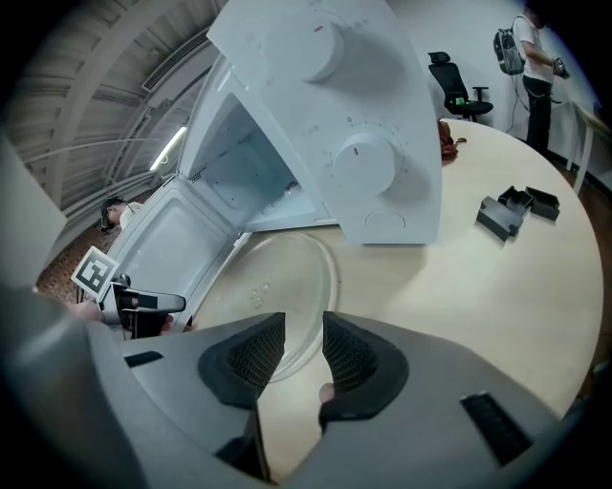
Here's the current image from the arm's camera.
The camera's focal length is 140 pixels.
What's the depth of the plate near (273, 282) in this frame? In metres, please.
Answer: 0.23m.
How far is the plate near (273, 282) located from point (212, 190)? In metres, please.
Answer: 0.30m.
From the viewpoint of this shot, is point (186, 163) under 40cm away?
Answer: Yes.
